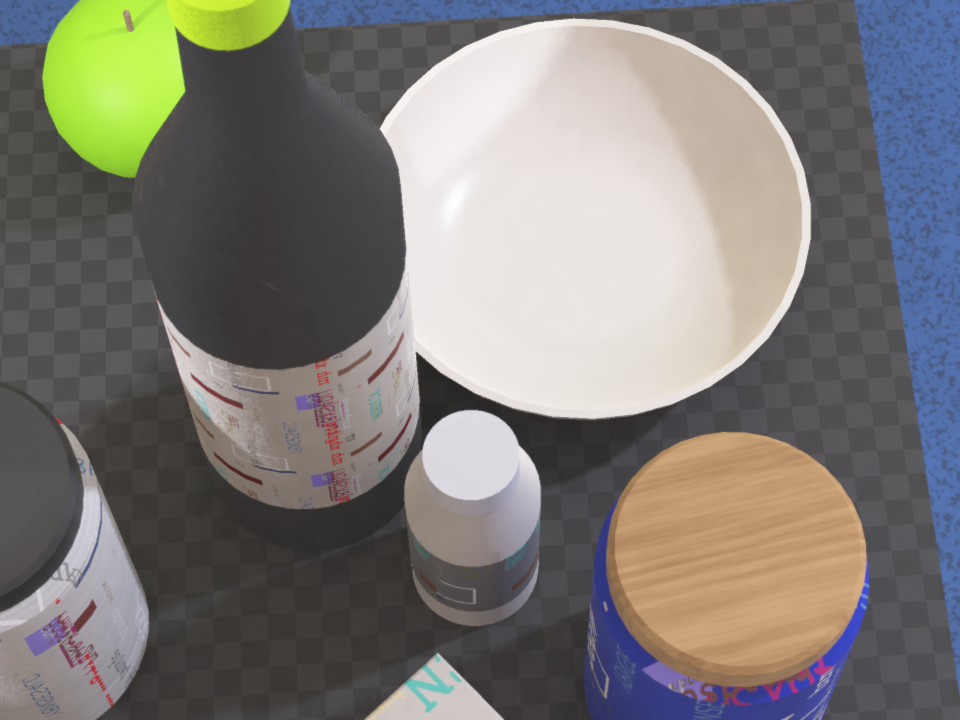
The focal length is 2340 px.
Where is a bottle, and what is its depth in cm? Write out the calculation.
Position in the image: (282, 281)
Edges: (152, 283), (407, 260)
Size in pixels = sqrt((407 - 152)**2 + (283 - 260)**2) = 256 px
Actual size ~ 7.4 cm
Distance from the camera = focal length * actual size / size in pixels = 2340 * 7.4 / 256 = 67.6 cm
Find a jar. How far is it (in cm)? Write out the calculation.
Position in the image: (725, 586)
Edges: (593, 576), (868, 576)
Size in pixels = 868 - 593 = 275 px
Actual size ~ 8.0 cm
Distance from the camera = focal length * actual size / size in pixels = 2340 * 8.0 / 275 = 68.1 cm
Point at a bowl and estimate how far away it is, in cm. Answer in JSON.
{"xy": [594, 218], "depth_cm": 86.2}
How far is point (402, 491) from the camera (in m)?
0.807
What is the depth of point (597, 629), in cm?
70.3
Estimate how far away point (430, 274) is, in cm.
84.5
